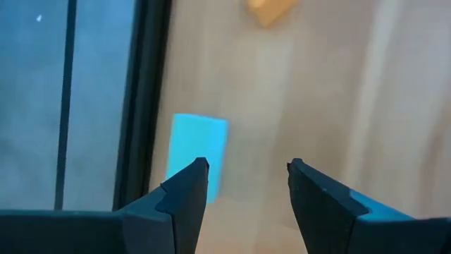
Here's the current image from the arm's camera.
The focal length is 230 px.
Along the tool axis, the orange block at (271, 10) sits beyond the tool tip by 7.9 cm.
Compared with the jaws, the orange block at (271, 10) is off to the right.
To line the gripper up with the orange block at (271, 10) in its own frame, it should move 2.0 cm to the right and 7.9 cm up.
